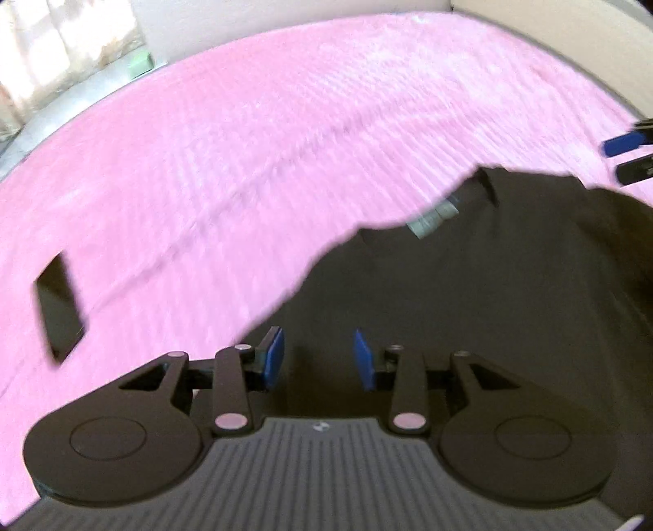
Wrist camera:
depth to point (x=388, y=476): 4.7 centimetres
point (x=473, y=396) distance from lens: 6.9 centimetres
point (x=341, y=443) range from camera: 5.7 centimetres
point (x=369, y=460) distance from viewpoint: 5.2 centimetres
